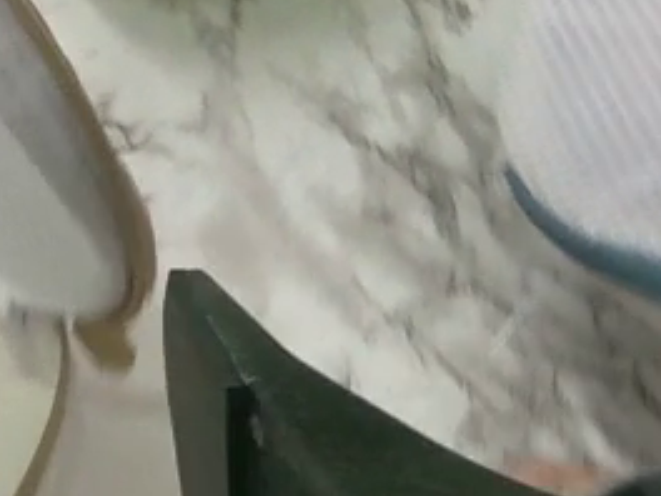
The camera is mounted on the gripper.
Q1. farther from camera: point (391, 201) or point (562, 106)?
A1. Point (391, 201).

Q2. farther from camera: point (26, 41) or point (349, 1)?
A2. Point (349, 1).

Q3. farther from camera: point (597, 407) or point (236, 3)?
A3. Point (236, 3).

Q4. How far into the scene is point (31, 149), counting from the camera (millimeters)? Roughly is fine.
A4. 159 millimeters.

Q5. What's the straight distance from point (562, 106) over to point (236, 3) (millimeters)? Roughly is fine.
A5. 193 millimeters.

